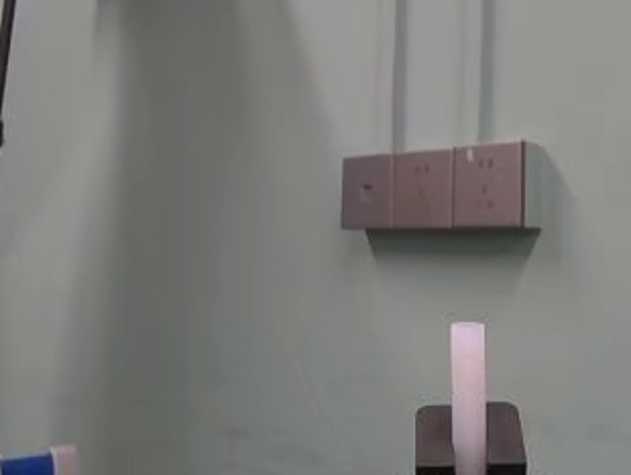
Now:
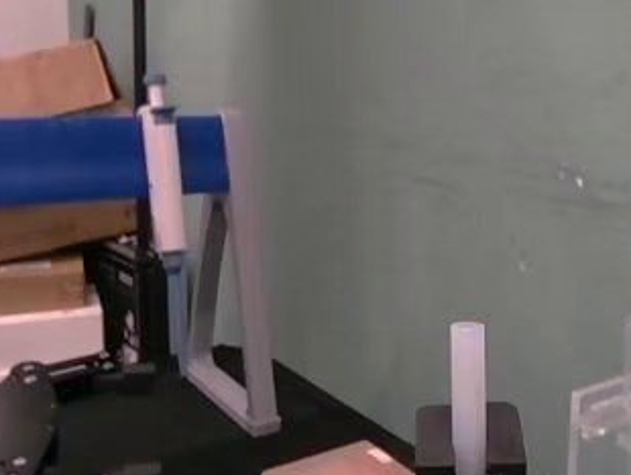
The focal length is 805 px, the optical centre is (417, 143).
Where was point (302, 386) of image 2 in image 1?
out of view
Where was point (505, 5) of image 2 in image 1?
[355, 309]
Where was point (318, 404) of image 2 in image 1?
out of view
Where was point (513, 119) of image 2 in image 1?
[359, 425]
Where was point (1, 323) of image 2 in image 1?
out of view
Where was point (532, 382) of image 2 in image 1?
out of view
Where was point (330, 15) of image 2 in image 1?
[180, 286]
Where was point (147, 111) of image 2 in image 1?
out of view
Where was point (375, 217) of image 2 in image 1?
out of view
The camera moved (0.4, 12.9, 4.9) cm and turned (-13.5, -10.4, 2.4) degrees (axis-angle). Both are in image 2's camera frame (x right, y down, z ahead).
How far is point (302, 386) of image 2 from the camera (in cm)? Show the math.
Same point in image 1: out of view, so can't triangulate
Estimated depth ≈ 78.6 cm
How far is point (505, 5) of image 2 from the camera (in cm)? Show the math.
Same point in image 1: (355, 309)
Lens distortion: small
Without the rotation = (355, 309) rotated by (13.5, 10.4, -2.4) degrees = (505, 116)
Disparity in y = 116 − 5 = 111 px
Pixels from centre = 116 − 143 = -27 px
Depth = (focal length × move down − pixels from centre × move ahead) / disparity = (805 × 12.9 − (-27) × 4.9) / 111 = (10384.5 − (-132.3)) / 111 = 10516.8 / 111 = 94.7 cm
